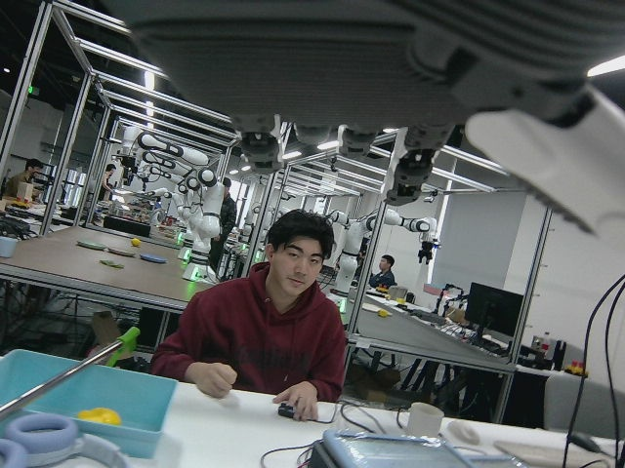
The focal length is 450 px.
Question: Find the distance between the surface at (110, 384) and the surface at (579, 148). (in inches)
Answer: 38.0 inches

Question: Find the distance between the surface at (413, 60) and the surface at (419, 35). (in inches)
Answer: 0.2 inches

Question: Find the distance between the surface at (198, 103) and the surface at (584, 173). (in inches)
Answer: 2.9 inches

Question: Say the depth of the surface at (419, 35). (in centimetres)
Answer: It's 7.1 centimetres away.

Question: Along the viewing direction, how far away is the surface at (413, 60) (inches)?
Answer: The camera is 3.0 inches from the surface at (413, 60).

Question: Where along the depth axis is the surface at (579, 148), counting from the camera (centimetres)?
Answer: Estimated at 7.6 centimetres.

